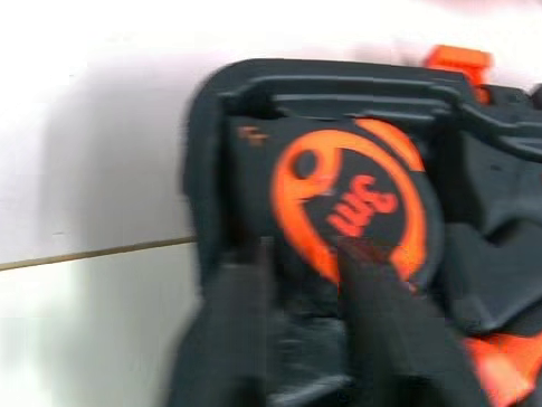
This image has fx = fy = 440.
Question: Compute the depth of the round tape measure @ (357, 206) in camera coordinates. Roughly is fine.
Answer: roughly 115 mm

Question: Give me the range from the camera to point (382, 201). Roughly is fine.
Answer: roughly 118 mm

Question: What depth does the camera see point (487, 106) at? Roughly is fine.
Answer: roughly 154 mm

